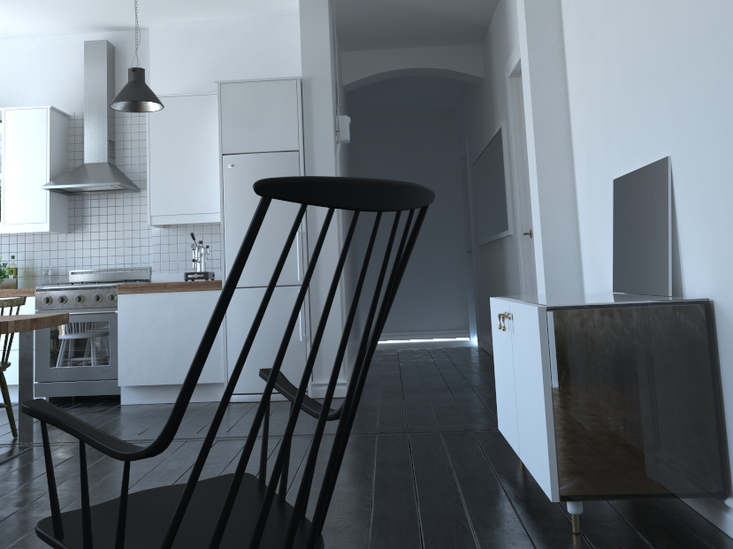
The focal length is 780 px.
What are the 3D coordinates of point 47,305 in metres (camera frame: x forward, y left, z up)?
(5.94, 2.44, -0.23)

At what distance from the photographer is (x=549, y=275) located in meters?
4.26

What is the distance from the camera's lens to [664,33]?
277 centimetres

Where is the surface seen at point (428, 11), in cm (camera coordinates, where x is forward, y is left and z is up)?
(651, -54, 226)

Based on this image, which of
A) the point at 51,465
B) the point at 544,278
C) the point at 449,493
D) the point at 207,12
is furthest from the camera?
the point at 207,12

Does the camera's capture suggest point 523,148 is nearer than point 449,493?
No

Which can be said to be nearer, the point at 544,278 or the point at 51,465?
the point at 51,465

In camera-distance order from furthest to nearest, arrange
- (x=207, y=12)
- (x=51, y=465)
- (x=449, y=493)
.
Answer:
1. (x=207, y=12)
2. (x=449, y=493)
3. (x=51, y=465)

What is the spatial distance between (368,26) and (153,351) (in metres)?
3.38

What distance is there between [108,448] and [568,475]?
22.4 ft

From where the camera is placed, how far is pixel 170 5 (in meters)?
6.04

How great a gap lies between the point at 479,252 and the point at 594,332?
184 centimetres

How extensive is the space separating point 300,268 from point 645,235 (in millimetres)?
3024

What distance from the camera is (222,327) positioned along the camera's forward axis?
5.73 m

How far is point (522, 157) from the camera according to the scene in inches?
236

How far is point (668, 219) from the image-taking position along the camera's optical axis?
9.27ft

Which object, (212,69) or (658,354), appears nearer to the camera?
(212,69)

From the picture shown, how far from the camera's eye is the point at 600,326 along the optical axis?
741 centimetres

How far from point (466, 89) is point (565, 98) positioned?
16.4 feet

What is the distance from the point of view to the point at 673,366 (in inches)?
315

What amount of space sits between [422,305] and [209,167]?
5079 mm

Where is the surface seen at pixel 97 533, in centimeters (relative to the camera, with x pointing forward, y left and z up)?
(158, 53, -50)

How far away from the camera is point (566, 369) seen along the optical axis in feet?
23.6
